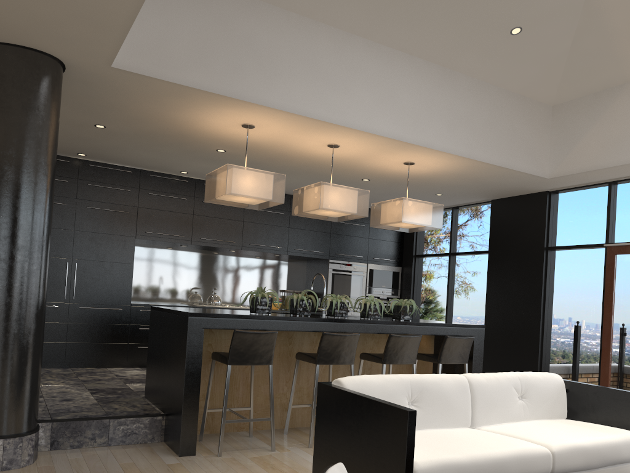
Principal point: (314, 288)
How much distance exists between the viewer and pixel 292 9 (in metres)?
4.42

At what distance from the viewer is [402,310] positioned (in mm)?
5346

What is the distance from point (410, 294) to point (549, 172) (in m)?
3.24

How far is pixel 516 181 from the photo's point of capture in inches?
249

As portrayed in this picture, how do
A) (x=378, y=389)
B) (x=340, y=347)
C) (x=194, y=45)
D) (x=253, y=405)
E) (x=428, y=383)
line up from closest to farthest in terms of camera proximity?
1. (x=378, y=389)
2. (x=428, y=383)
3. (x=194, y=45)
4. (x=340, y=347)
5. (x=253, y=405)

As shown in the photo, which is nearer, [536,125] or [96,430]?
[96,430]

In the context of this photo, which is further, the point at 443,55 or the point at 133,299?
the point at 133,299

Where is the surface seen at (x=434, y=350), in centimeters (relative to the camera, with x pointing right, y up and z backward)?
(132, -69, -601)

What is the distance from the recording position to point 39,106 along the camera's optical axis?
141 inches

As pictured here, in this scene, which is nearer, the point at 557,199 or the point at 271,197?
the point at 271,197

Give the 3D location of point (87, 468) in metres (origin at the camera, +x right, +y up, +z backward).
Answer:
(-1.53, -1.20, -3.63)

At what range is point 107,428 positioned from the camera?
416cm

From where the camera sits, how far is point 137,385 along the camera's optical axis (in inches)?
222

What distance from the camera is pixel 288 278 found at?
8707 mm

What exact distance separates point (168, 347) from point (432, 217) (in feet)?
9.63

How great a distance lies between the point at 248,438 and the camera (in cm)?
466

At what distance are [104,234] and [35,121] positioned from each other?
3208 mm

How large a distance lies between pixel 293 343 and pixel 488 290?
345cm

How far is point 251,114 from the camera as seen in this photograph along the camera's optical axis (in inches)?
179

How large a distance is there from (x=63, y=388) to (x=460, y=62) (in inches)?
194

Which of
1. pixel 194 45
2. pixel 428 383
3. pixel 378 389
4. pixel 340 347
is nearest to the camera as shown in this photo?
pixel 378 389

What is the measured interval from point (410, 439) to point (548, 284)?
16.2ft

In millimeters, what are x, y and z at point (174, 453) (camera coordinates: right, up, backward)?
(-1058, -1241, -4089)
